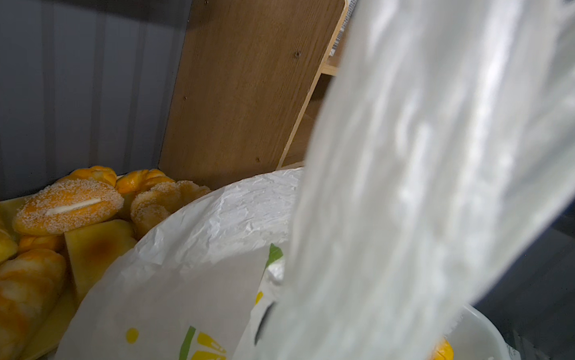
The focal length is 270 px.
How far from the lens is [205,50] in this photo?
42.8cm

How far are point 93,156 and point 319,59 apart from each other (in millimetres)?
394

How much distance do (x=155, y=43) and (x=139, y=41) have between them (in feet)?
0.081

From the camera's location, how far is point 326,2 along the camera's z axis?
0.304 m

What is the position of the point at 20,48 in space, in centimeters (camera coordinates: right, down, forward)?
(-31.0, -14.3, 30.1)

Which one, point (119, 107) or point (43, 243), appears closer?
point (43, 243)

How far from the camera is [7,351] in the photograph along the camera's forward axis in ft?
0.824

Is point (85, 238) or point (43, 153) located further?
point (43, 153)

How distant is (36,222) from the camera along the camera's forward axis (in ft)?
1.026

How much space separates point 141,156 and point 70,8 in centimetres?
25.8

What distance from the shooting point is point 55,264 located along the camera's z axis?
306mm

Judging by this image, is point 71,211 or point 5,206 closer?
point 71,211

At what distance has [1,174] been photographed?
359 millimetres

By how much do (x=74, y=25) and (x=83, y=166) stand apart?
0.210 meters

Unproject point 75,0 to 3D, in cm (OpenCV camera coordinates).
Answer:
(-25.8, -20.4, 31.2)

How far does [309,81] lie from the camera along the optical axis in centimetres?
33.6

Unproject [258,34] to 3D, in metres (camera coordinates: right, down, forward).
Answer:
(-0.040, -0.190, 0.364)

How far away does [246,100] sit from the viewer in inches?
15.73

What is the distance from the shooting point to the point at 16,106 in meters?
0.329

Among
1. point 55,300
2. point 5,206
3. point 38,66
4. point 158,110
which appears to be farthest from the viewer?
point 158,110

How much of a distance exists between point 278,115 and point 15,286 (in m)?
0.333

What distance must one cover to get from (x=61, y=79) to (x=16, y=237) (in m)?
0.192

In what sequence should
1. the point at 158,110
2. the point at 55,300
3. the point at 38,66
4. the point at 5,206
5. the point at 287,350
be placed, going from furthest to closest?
the point at 158,110 → the point at 5,206 → the point at 38,66 → the point at 55,300 → the point at 287,350
